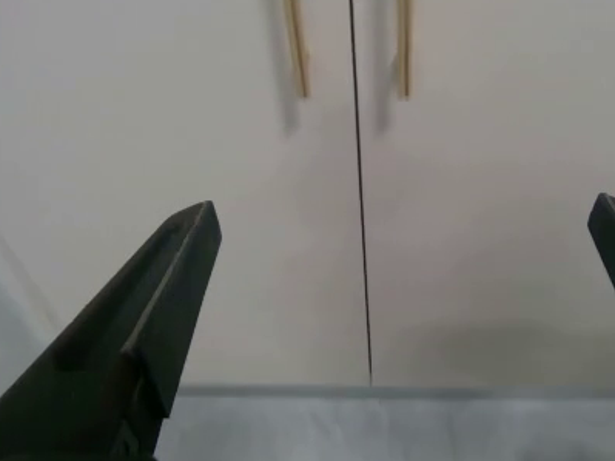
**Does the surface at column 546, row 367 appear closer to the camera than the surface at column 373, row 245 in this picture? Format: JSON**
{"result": false}

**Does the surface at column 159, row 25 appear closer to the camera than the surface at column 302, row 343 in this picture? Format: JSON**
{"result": true}

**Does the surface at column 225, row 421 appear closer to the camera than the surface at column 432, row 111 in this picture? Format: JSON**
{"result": false}

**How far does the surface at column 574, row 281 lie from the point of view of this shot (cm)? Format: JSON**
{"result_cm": 55.2}

